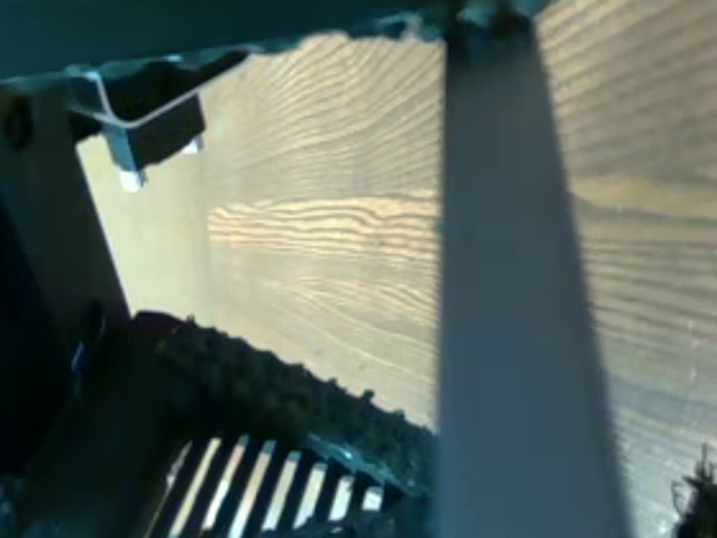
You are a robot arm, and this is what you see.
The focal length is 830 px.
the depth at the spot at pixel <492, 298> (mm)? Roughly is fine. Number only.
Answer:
53
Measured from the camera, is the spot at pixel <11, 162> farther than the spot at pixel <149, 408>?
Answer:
no
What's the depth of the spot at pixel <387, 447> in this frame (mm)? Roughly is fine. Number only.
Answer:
131
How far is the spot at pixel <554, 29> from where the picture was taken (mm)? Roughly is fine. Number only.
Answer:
317
